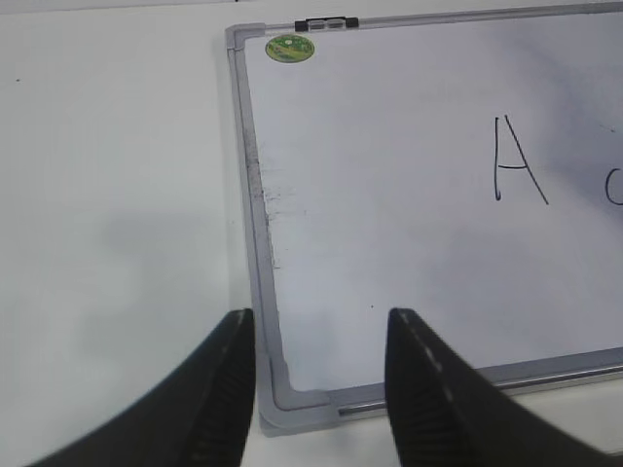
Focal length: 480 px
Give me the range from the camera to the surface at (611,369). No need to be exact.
12 inches
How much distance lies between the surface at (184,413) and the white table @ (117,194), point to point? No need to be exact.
14 inches
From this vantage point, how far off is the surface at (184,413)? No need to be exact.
3 inches
